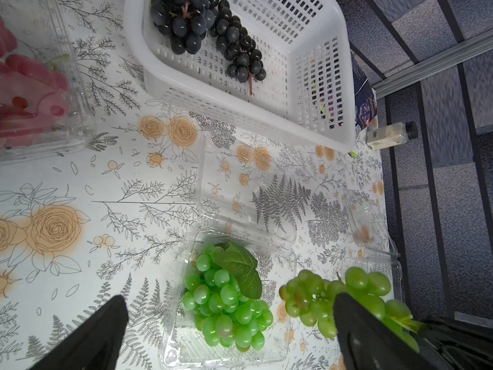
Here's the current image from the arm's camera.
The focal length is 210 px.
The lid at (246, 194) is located 9.7 in from the end effector's fingertips.
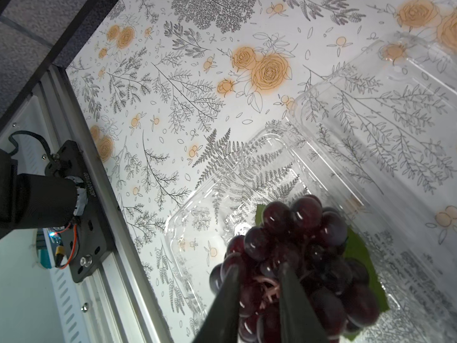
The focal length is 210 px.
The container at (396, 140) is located 6.1 in from the end effector's fingertips.
